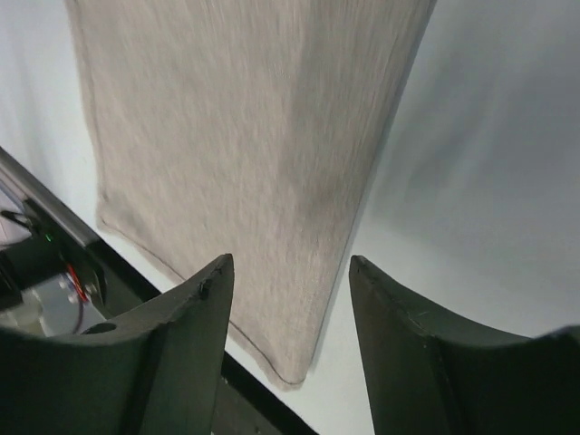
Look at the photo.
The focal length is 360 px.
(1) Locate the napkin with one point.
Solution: <236, 163>
